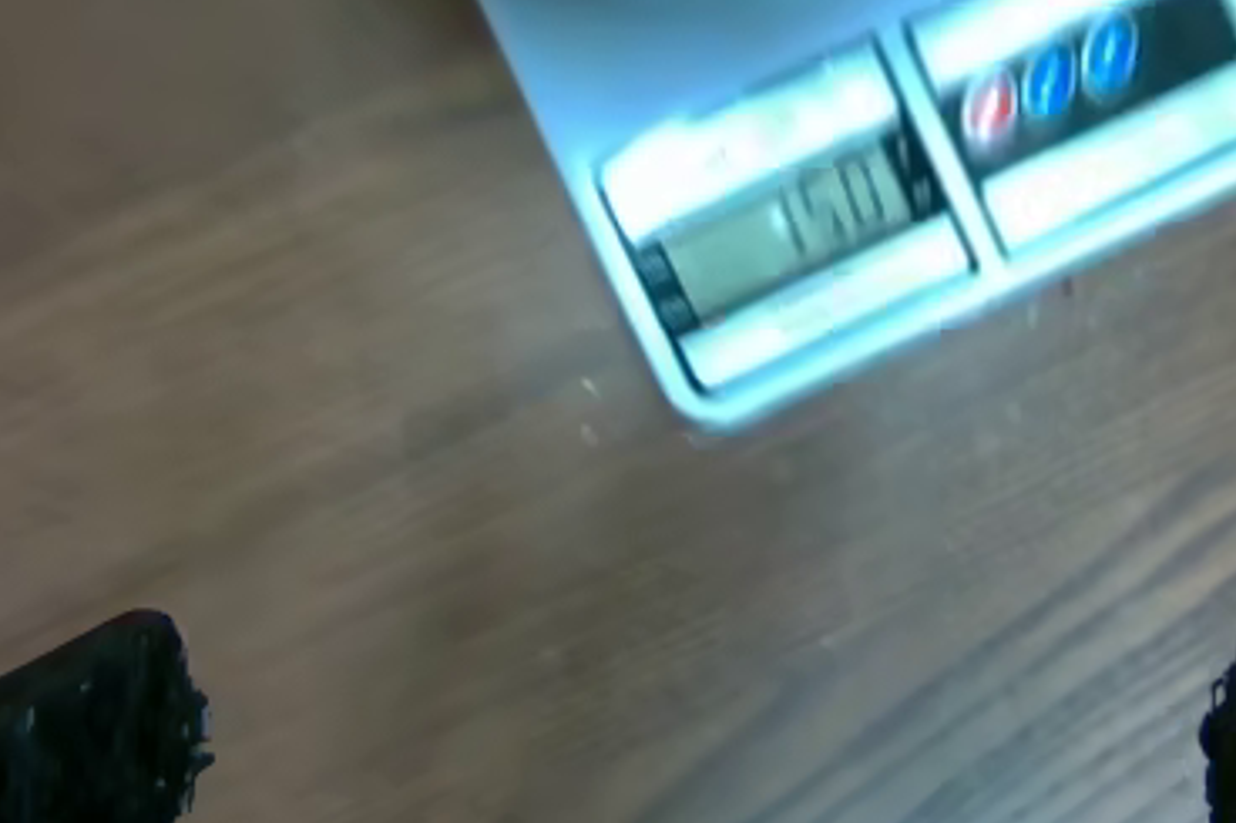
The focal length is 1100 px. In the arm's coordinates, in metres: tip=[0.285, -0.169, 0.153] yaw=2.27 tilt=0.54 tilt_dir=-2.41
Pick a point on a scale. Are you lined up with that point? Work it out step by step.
Scale: pixel (945, 189)
Spot straight below the gripper: (740, 492)
Offset right in the image ≈ 0.045 m
Offset up in the image ≈ 0.067 m
Image right, in the arm's axes = (cos(yaw), sin(yaw)) = (cos(2.27), sin(2.27)) = (-0.644, 0.765)
Image up, in the arm's axes = (-sin(yaw), cos(yaw)) = (-0.765, -0.644)
Move = offset right * image right + offset up * image up = 0.045 * (-0.644, 0.765) + 0.067 * (-0.765, -0.644) = (-0.080, -0.009) m
New position = tip + move = (0.285, -0.169) + (-0.080, -0.009) = (0.205, -0.178) m
Length of the move = sqrt((-0.080)^2 + (-0.009)^2) = 0.081 m
Lined up (within 0.02 m)? 0.081 >= 0.02, so no
